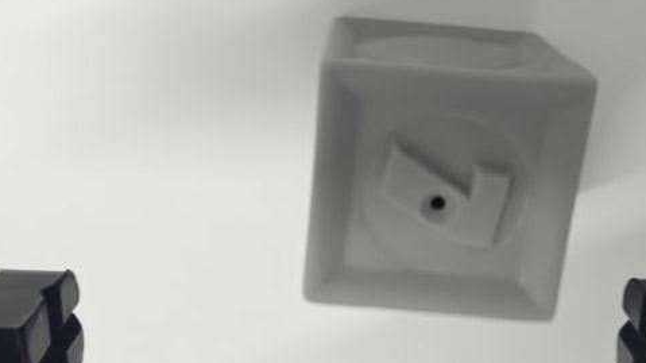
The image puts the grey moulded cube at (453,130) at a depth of 13.6 cm.
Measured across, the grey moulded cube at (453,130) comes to 5.2 cm.
